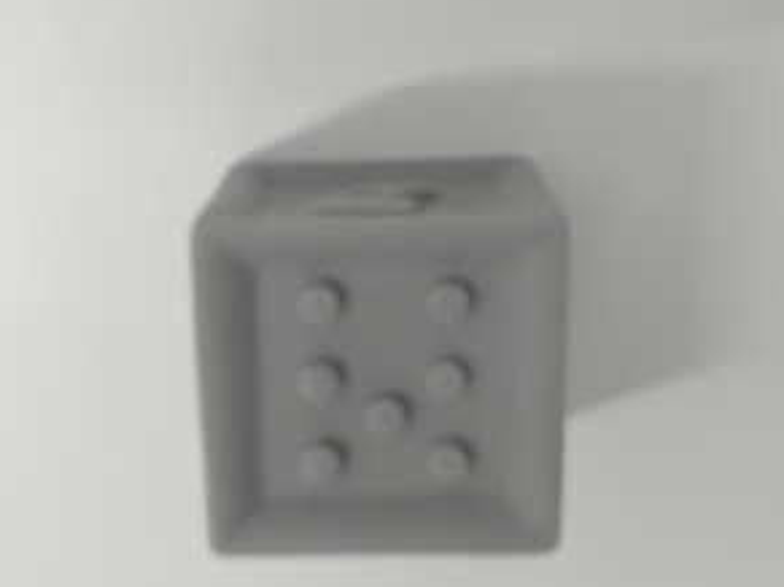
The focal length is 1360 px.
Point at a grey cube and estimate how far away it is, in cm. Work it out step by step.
Location: (375, 297)
Opposite edges: (201, 358), (565, 354)
Apparent size = sqrt((565 - 201)^2 + (358 - 354)^2) = 364 px
Actual size: about 5.4 cm
Depth = focal length * actual size / apparent size = 1360 * 5.4 / 364 = 20.2 cm
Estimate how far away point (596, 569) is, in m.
0.270
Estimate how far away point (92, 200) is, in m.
0.250
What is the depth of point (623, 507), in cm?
26.6
